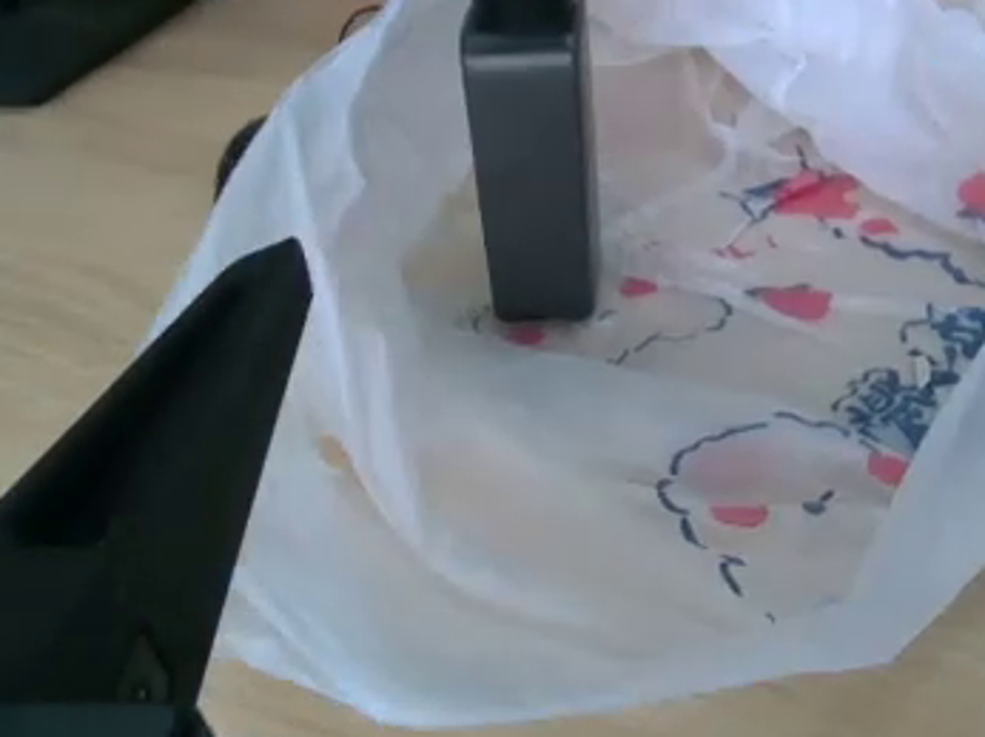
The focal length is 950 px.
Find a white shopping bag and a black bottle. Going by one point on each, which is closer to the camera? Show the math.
White shopping bag: pixel (659, 502), depth ≈ 22.9 cm
Black bottle: pixel (528, 72), depth ≈ 26.9 cm
Comparison: 22.9 < 26.9
Answer: white shopping bag
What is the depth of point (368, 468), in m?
0.22
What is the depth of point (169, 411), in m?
0.09
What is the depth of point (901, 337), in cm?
30.9
